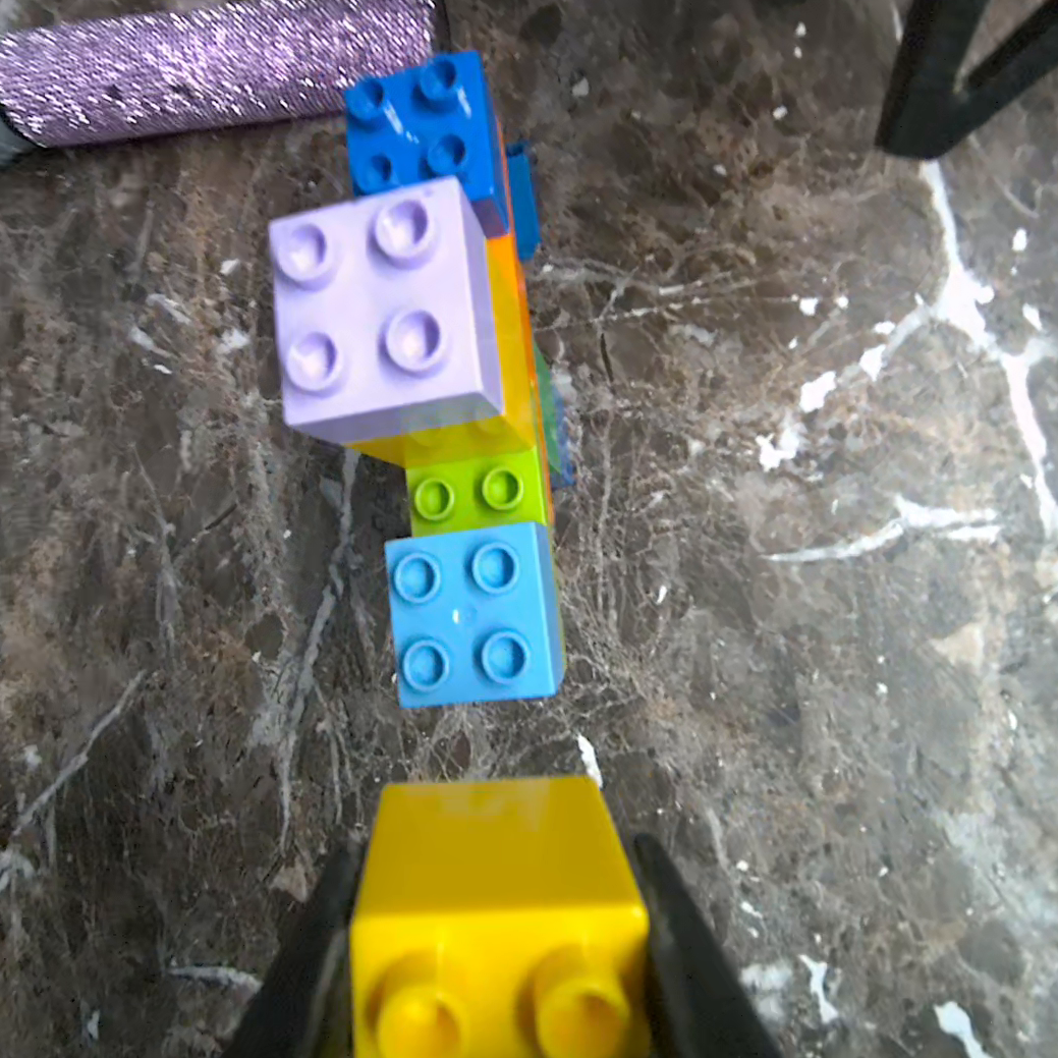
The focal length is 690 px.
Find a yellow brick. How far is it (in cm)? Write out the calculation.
Location: (497, 920)
Opposite edges: (351, 937), (647, 923)
Size in the image = sqrt((647 - 351)^2 + (937 - 923)^2) = 296 px
Actual size: about 3.1 cm
Distance = focal length * actual size / size in the image = 690 * 3.1 / 296 = 7.2 cm
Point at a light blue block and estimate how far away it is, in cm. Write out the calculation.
Location: (477, 622)
Opposite edges: (392, 625), (557, 607)
Size in the image = sqrt((557 - 392)^2 + (625 - 607)^2) = 166 px
Actual size: about 3.3 cm
Distance = focal length * actual size / size in the image = 690 * 3.3 / 166 = 13.7 cm
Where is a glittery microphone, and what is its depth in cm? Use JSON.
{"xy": [246, 62], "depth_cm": 25.8}
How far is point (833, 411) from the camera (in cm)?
23.2
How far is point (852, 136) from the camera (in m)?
0.239
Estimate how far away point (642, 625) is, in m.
0.239
